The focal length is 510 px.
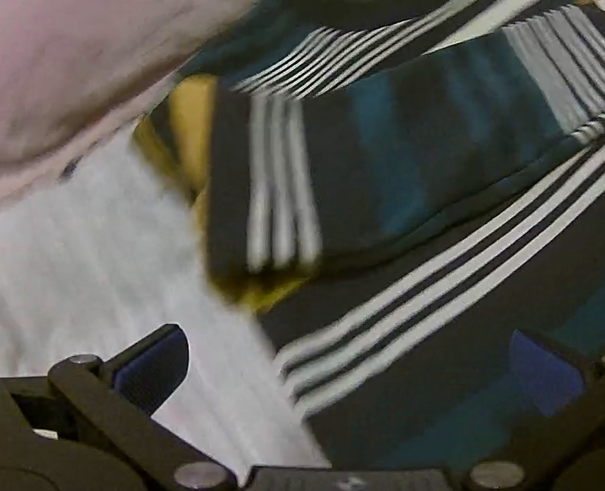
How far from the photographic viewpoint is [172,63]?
0.401 m

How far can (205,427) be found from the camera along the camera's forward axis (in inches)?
11.30

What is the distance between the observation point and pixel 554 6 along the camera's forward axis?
0.323 metres

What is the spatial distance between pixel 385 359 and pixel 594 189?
0.154 m

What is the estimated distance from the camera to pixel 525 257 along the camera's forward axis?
260mm

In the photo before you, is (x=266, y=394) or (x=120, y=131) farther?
(x=120, y=131)

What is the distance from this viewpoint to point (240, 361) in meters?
0.296

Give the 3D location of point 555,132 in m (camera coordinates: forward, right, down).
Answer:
(0.285, 0.155, -0.071)

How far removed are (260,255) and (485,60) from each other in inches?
8.04

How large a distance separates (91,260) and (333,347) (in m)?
0.187

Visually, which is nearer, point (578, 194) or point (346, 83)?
point (578, 194)

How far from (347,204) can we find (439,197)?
2.20 inches

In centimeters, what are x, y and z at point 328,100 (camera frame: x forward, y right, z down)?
(35.6, 1.7, -10.3)

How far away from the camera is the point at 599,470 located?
0.187 feet

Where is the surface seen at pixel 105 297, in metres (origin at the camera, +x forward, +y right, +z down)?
(0.335, -0.137, 0.036)

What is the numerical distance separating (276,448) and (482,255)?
0.156 m

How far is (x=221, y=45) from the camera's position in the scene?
39.8 centimetres

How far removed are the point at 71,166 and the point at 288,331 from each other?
0.756 feet

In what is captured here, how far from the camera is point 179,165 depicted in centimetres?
36.7

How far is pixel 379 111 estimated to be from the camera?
13.28 inches

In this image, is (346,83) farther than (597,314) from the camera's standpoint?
Yes
